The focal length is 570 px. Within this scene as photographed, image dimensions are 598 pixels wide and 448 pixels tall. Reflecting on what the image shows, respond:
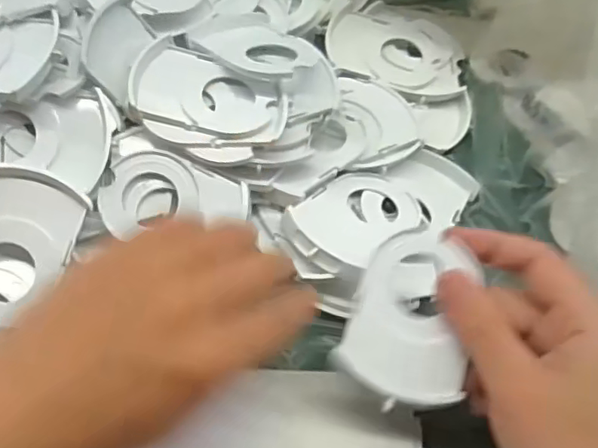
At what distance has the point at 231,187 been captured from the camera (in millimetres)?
304

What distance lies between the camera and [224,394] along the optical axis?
27.6cm

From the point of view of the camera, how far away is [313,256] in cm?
30.5

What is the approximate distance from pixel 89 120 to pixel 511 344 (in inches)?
9.07

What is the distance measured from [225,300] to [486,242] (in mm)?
130

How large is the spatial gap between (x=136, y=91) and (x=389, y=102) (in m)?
0.165

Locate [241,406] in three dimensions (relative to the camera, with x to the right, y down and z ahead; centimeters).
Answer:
(-2.9, 8.9, 27.5)

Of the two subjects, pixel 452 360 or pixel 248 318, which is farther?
pixel 452 360

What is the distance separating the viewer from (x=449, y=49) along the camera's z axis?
0.422 metres

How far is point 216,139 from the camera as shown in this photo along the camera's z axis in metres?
0.303

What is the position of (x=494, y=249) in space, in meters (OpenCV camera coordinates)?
(0.087, 0.012, 0.276)

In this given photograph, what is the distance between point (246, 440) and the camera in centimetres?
26.9

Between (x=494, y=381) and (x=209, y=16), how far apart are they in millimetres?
261

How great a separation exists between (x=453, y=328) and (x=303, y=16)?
8.96 inches

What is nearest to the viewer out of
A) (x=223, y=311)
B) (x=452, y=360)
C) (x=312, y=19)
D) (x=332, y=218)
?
(x=223, y=311)

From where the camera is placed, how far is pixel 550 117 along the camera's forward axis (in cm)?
37.7

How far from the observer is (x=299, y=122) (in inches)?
12.95

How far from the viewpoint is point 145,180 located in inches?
11.85

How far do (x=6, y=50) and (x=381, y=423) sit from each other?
0.884 ft

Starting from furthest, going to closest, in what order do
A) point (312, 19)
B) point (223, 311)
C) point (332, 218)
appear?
point (312, 19)
point (332, 218)
point (223, 311)

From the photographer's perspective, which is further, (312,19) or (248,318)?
(312,19)

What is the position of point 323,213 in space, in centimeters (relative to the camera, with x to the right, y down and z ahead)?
(1.2, -0.5, 32.4)
